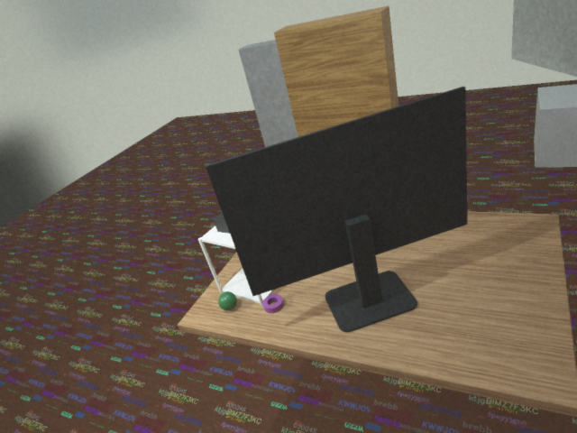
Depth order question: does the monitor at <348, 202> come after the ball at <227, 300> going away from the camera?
no

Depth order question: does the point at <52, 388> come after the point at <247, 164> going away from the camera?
yes

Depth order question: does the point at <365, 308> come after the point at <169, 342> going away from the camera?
no

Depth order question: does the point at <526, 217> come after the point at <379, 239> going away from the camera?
yes

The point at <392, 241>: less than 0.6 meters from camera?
no

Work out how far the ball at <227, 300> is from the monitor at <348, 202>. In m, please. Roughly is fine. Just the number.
0.49

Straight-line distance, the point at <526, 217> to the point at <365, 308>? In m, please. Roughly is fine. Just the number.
0.62

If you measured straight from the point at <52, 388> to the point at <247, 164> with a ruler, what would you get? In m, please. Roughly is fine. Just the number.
2.31

